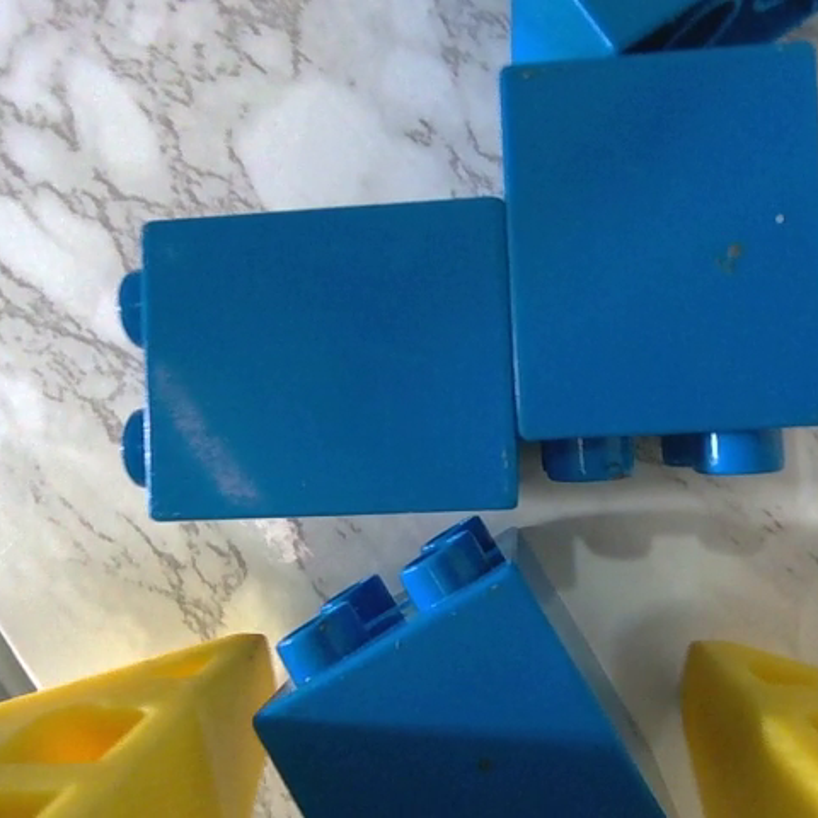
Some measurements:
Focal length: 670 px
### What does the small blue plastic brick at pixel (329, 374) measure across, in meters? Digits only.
0.038

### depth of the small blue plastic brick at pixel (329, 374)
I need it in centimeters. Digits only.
6.8

